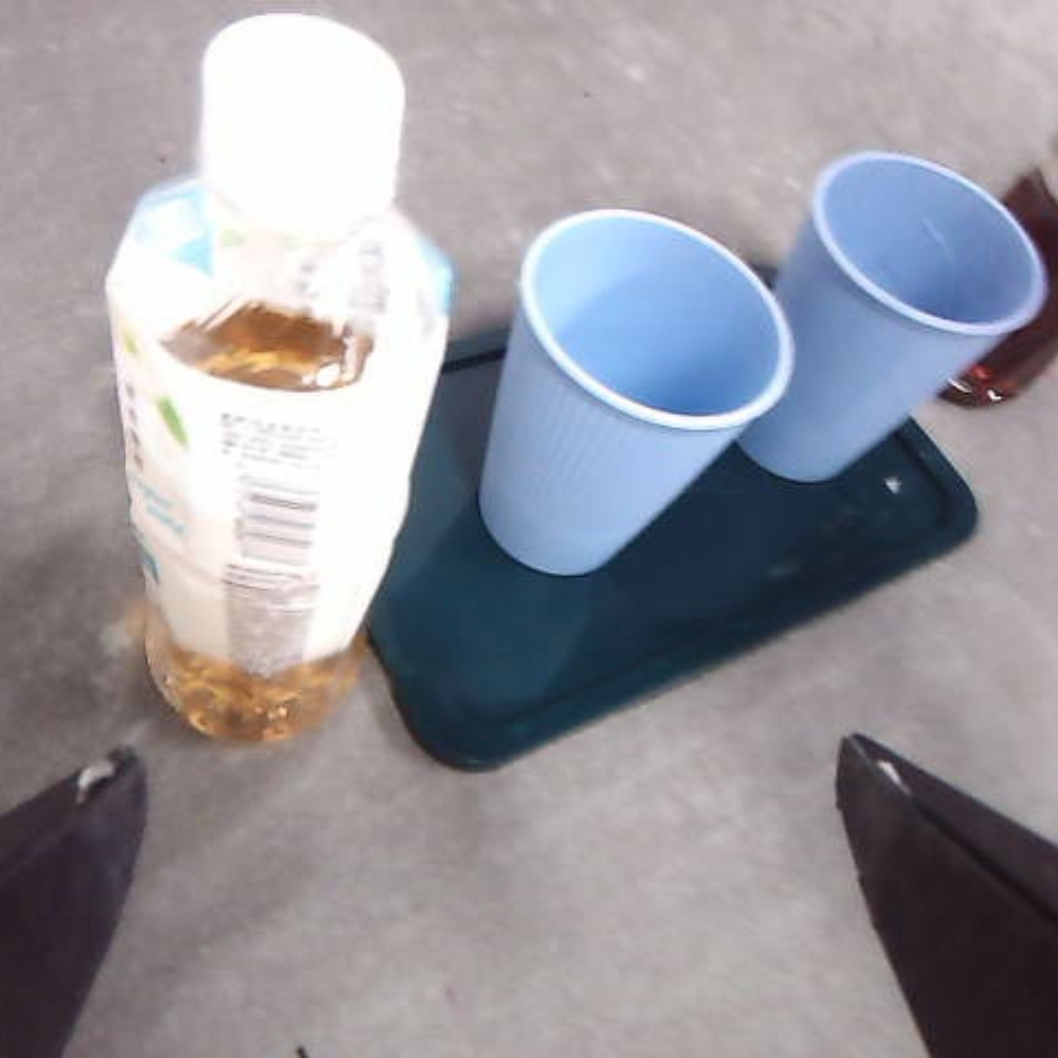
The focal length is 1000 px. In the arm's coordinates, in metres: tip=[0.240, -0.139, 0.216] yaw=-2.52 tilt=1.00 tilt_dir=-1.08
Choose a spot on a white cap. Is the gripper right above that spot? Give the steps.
White cap: at (305, 93)
Spot straight below the gripper: (364, 1046)
Gap right in the picture: about -0.035 m
Gap up in the picture: about 0.095 m
Picture right, in the arm's axes = (cos(yaw), sin(yaw)) = (cos(-2.52), sin(-2.52)) = (-0.813, -0.582)
Picture up, in the arm's axes = (-sin(yaw), cos(yaw)) = (0.582, -0.813)
Move = gap right * picture right + gap up * picture up = -0.035 * (-0.813, -0.582) + 0.095 * (0.582, -0.813) = (0.084, -0.057) m
Target = tip + move = (0.240, -0.139) + (0.084, -0.057) = (0.324, -0.196) m
Distance to move = sqrt(0.084^2 + (-0.057)^2) = 0.102 m
Lined up (within 0.02 m)? 0.102 >= 0.02, so no
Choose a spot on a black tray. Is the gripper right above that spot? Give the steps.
Black tray: at (505, 655)
Spot straight below the gripper: (364, 1046)
Gap right in the picture: about 0.039 m
Gap up in the picture: about 0.120 m
Picture right, in the arm's axes = (cos(yaw), sin(yaw)) = (cos(-2.52), sin(-2.52)) = (-0.813, -0.582)
Picture up, in the arm's axes = (-sin(yaw), cos(yaw)) = (0.582, -0.813)
Move = gap right * picture right + gap up * picture up = 0.039 * (-0.813, -0.582) + 0.120 * (0.582, -0.813) = (0.038, -0.120) m
Target = tip + move = (0.240, -0.139) + (0.038, -0.120) = (0.278, -0.259) m
Distance to move = sqrt(0.038^2 + (-0.120)^2) = 0.126 m
Lined up (within 0.02 m)? 0.126 >= 0.02, so no
